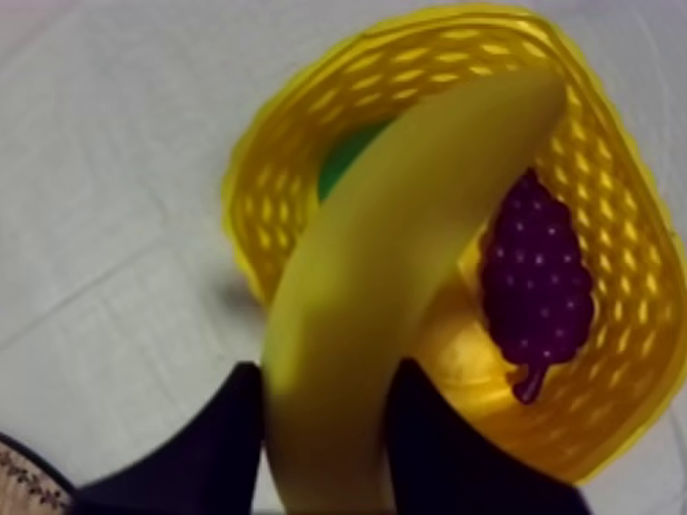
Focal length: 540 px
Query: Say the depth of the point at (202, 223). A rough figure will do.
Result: around 33 cm
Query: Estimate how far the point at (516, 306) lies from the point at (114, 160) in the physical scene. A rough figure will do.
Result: around 27 cm
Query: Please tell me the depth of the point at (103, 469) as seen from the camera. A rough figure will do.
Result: around 33 cm
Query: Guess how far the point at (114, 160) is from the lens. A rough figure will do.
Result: around 33 cm
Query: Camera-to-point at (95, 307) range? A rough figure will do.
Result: around 33 cm
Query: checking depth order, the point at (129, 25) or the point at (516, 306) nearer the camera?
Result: the point at (516, 306)
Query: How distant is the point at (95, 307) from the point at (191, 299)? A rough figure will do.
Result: around 7 cm
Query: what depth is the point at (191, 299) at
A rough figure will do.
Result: around 33 cm
